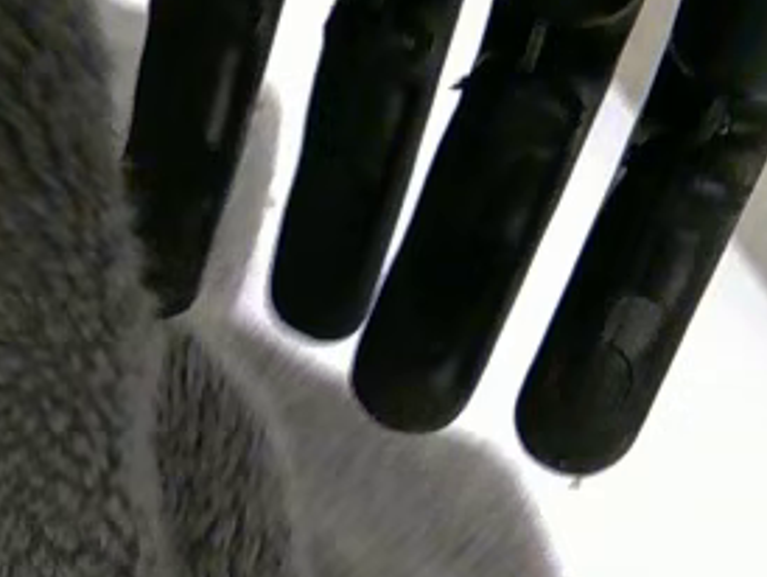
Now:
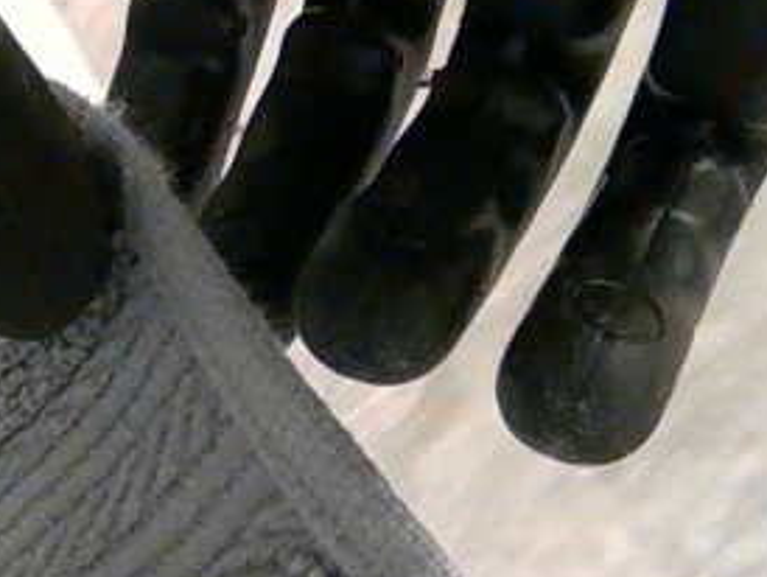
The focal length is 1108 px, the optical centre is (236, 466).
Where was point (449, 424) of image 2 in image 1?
out of view
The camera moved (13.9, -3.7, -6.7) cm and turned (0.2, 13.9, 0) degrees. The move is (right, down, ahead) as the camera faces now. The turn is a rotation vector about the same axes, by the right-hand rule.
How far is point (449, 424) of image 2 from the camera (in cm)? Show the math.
Same point in image 1: out of view, so can't triangulate
Estimated depth: about 71.4 cm
